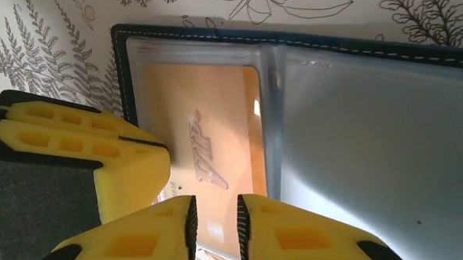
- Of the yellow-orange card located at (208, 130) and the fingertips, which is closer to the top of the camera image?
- the yellow-orange card located at (208, 130)
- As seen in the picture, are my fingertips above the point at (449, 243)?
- yes
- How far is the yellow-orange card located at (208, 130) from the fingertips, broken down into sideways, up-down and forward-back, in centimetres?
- 0.3cm left; 0.7cm up; 3.3cm forward
